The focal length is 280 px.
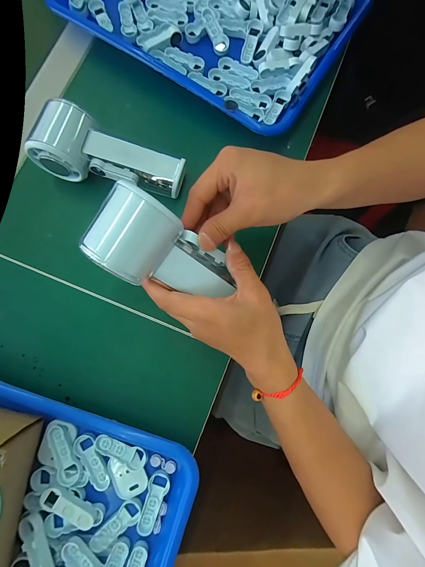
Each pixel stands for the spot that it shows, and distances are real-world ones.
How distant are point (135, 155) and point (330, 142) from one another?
55.7cm

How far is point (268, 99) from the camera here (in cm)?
32.3

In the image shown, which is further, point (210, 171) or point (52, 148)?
point (52, 148)

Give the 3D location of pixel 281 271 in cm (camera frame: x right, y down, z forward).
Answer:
(10.1, -1.8, 40.9)

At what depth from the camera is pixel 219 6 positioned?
1.123 ft

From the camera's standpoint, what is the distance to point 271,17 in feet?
1.075

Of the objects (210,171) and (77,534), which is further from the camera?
(77,534)

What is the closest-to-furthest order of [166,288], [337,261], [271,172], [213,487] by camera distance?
[271,172] < [166,288] < [337,261] < [213,487]

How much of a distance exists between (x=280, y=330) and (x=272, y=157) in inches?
5.50

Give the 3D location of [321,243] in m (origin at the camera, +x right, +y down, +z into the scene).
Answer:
(0.160, -0.058, 0.405)

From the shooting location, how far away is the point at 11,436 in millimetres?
206

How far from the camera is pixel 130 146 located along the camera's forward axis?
28.7 centimetres

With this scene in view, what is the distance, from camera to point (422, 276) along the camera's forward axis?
233 millimetres

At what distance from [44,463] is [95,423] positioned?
66 millimetres

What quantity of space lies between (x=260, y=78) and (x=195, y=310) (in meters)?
0.289

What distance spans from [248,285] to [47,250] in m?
0.220

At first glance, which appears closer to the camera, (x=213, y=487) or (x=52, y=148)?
(x=52, y=148)

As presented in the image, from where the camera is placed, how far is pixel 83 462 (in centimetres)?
25.2

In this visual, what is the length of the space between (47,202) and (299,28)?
0.348 m

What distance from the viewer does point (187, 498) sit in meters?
0.235

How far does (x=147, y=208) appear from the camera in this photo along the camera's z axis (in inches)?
7.23

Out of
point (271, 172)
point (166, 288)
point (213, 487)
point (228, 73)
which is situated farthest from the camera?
point (213, 487)

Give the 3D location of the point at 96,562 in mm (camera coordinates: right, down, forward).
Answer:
(-99, 237, 236)
